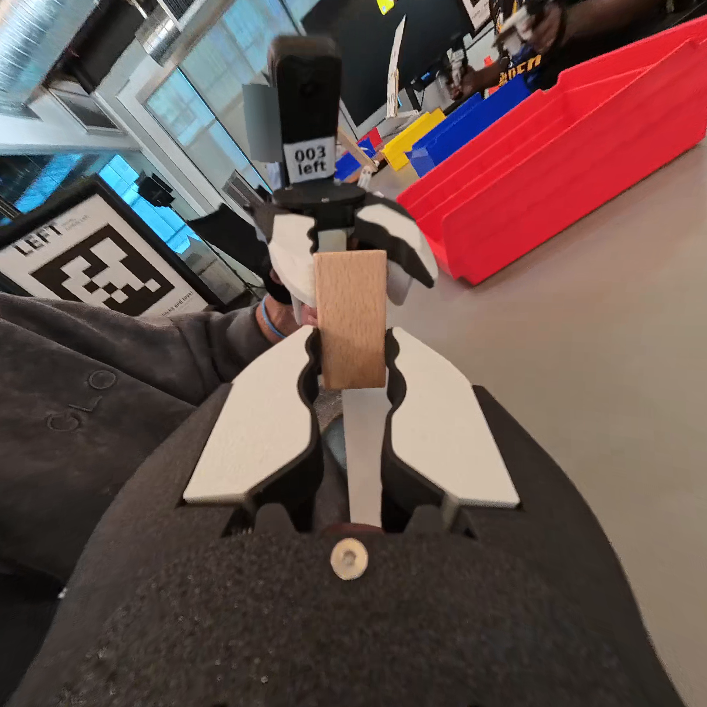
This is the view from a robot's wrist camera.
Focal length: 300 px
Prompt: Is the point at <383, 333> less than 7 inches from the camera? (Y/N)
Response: Y.

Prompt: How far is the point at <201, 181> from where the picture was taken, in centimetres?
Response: 452.8

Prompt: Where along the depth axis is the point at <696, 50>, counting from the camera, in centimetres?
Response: 25.9

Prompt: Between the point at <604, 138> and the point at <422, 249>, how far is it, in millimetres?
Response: 281

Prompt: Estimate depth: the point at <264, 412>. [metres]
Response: 0.083

